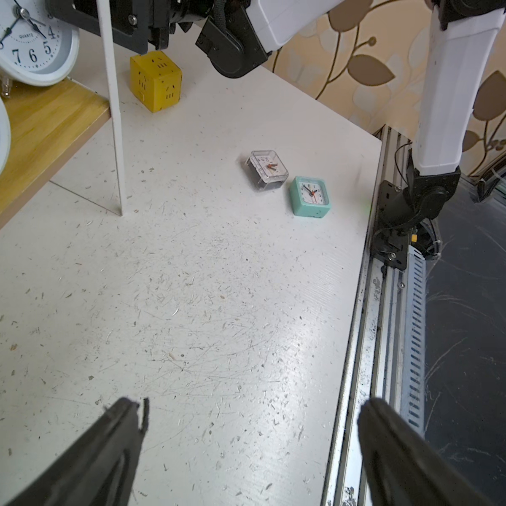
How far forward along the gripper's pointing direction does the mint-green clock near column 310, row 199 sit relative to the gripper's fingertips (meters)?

around 0.400 m

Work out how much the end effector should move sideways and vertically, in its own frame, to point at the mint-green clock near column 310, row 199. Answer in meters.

0.100 m right and 0.051 m down

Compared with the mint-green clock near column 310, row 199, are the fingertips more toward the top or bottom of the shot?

bottom

